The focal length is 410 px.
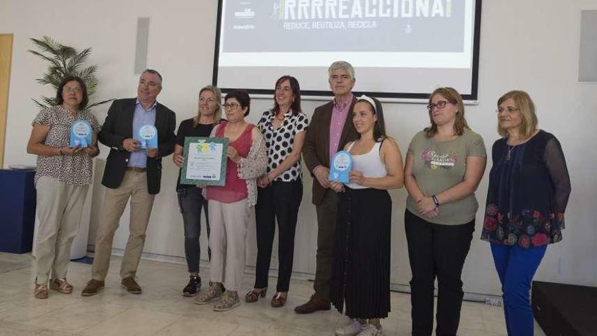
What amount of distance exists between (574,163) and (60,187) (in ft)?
12.3

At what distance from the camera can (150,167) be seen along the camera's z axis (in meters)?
2.91

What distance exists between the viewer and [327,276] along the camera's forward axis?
2.70 metres

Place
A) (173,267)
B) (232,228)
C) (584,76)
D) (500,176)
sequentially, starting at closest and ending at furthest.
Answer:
(500,176)
(232,228)
(584,76)
(173,267)

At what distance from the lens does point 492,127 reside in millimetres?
3316

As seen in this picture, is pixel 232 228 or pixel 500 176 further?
pixel 232 228

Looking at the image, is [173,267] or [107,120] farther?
[173,267]

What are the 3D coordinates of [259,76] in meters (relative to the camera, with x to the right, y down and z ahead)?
(-0.36, -0.84, 3.76)

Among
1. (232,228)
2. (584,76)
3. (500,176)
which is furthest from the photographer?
(584,76)

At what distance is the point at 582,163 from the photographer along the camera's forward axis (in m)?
3.16

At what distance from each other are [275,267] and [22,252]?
8.10 ft

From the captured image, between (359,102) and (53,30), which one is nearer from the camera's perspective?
(359,102)

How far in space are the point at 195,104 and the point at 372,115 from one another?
2.28m

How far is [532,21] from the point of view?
3.25 metres

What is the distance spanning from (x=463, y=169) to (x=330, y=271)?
1.09 metres

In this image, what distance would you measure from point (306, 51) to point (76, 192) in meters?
2.15

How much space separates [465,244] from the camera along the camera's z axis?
81.6 inches

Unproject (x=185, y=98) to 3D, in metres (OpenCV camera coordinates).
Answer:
(-1.09, -0.67, 4.00)

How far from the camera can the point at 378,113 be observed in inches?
89.0

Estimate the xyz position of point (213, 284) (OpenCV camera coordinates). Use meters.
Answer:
(-0.58, 0.80, 2.82)

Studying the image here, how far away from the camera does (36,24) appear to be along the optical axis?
14.6 feet

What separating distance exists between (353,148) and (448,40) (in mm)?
1639

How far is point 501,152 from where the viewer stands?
2090 mm
